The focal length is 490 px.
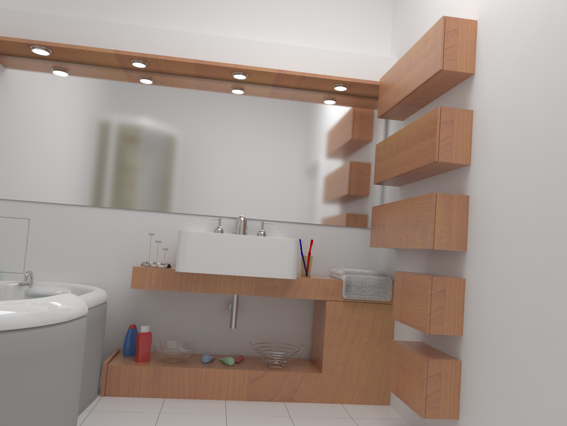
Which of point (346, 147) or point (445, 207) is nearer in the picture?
point (445, 207)

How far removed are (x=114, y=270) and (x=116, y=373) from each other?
65cm

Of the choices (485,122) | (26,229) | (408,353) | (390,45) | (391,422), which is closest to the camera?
(485,122)

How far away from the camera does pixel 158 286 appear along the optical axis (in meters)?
2.73

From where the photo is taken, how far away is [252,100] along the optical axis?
3.22m

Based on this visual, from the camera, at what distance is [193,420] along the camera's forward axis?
2.41m

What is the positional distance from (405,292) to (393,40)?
185cm

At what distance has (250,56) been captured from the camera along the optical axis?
311 cm

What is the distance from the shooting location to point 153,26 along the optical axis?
3.18 m

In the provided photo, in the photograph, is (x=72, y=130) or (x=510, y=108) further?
(x=72, y=130)

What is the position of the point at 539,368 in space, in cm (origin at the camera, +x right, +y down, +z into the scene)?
(84, 51, 160)

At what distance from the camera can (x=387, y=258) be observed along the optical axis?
3.11 m

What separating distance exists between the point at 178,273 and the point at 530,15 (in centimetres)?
207

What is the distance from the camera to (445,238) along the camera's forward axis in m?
2.12

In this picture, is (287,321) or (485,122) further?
(287,321)

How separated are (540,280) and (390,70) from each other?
1613mm

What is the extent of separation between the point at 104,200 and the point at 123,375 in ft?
3.49

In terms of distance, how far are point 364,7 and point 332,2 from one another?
227 mm

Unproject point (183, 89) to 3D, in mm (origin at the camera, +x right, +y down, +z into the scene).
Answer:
(-645, -798, 3168)

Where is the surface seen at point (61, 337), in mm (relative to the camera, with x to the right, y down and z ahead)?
(-714, 400, 1582)

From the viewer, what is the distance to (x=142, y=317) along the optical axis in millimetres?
3057

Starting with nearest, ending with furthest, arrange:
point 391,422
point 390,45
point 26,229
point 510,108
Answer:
1. point 510,108
2. point 391,422
3. point 26,229
4. point 390,45

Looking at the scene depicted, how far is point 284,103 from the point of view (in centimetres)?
325
